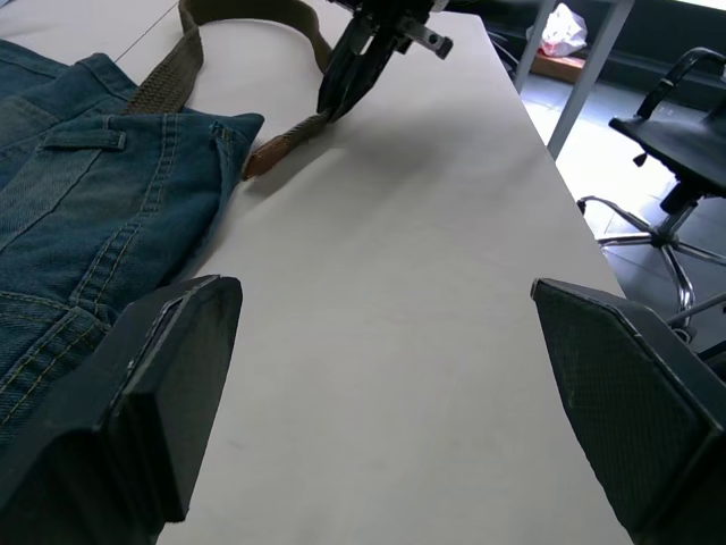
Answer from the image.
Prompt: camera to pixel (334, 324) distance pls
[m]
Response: Its depth is about 0.229 metres.

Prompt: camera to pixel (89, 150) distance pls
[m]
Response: Its depth is about 0.281 metres.

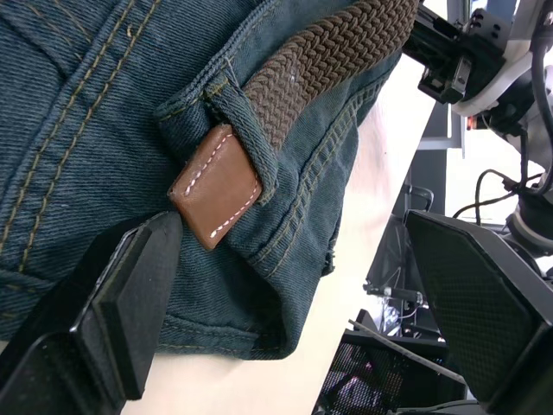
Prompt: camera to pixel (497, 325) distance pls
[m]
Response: Its depth is about 0.064 metres.

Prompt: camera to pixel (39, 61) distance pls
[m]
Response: Its depth is about 0.081 metres.

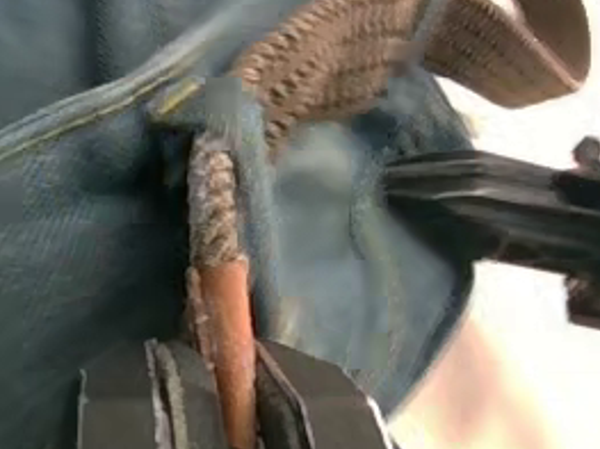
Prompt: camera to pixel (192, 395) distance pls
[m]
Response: Its depth is about 0.076 metres.

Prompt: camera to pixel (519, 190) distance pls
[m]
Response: Its depth is about 0.269 metres.

